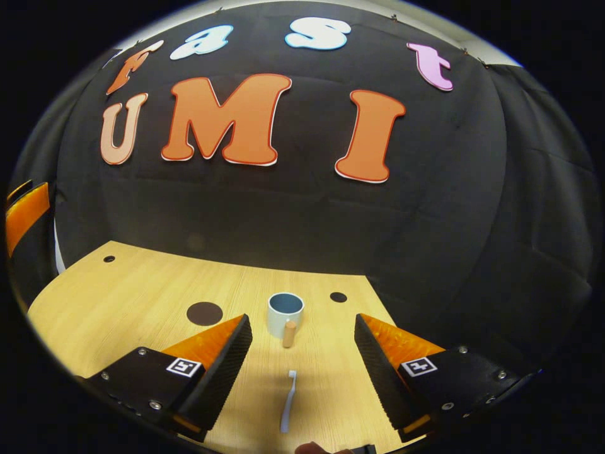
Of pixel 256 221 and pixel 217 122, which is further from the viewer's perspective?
pixel 256 221

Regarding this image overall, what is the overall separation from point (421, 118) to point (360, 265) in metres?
0.601

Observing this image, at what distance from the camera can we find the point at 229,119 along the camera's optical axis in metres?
0.429

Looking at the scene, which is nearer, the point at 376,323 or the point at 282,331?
the point at 376,323

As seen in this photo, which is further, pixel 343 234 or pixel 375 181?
pixel 343 234

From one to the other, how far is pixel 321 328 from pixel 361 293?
225 mm

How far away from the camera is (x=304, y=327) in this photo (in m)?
0.429

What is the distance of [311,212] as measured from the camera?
0.574 metres

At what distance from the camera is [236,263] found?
2.164ft

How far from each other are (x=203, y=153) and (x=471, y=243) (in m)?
1.017

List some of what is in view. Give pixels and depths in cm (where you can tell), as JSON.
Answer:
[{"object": "toothbrush", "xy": [287, 408]}, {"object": "dark round coaster", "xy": [204, 313], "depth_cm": 41.1}, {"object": "cup", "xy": [285, 313]}]

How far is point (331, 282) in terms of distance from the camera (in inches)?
25.46

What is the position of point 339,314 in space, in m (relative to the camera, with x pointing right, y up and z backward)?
(0.102, -0.266, -0.493)

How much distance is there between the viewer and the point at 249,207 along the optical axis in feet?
1.828

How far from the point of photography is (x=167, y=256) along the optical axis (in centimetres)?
62.1

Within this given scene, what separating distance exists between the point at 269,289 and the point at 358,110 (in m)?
0.625

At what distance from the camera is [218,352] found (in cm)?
8.3

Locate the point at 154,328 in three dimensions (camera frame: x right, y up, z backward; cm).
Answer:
(-33.4, -25.7, -30.4)
